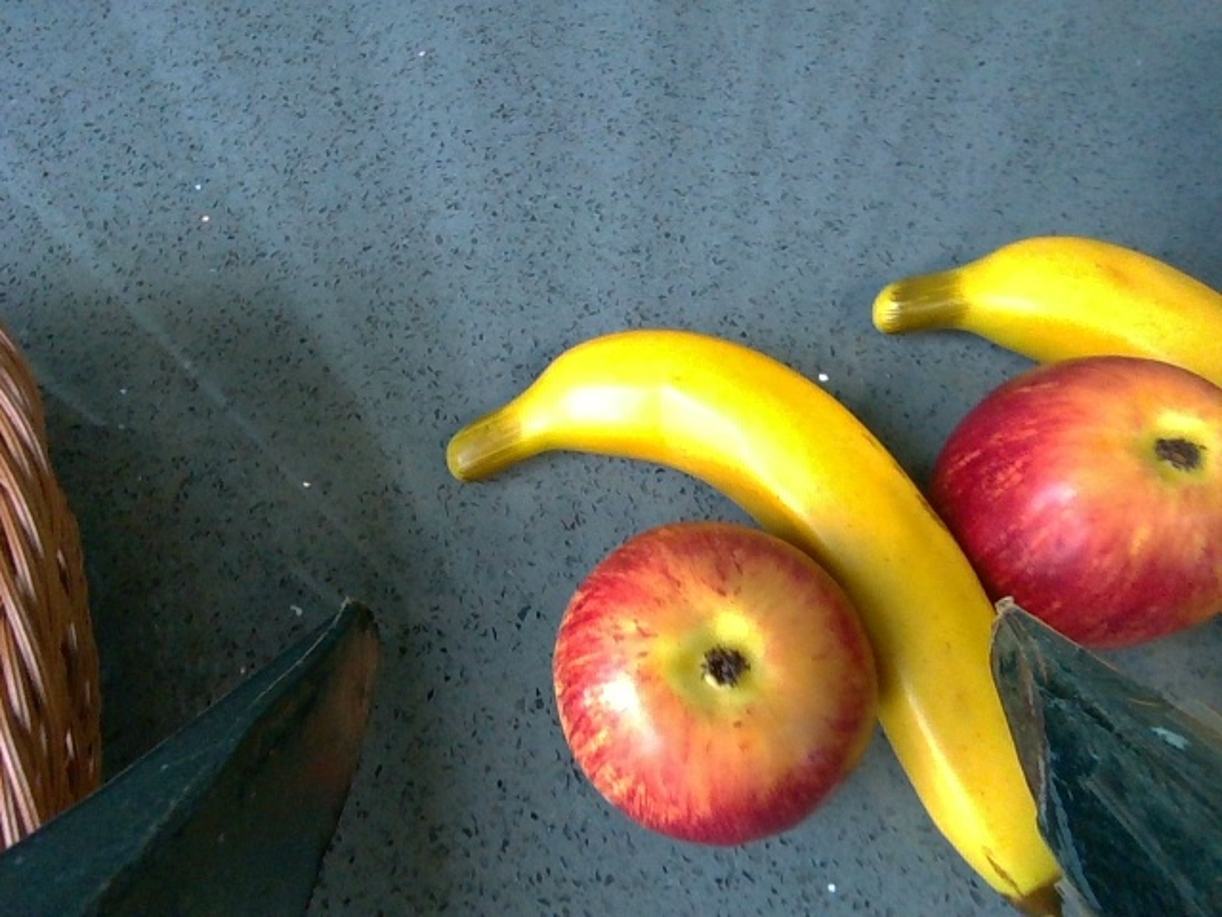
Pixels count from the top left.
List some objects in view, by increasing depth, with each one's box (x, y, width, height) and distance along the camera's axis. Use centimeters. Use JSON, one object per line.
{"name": "brown wicker basket", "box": [0, 329, 101, 521], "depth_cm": 14.2}
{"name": "red apple", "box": [554, 522, 322, 322], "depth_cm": 14.8}
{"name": "red apple", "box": [930, 357, 292, 291], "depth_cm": 17.2}
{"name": "yellow banana", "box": [447, 331, 613, 582], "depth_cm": 20.7}
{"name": "yellow banana", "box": [873, 237, 349, 147], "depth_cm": 23.3}

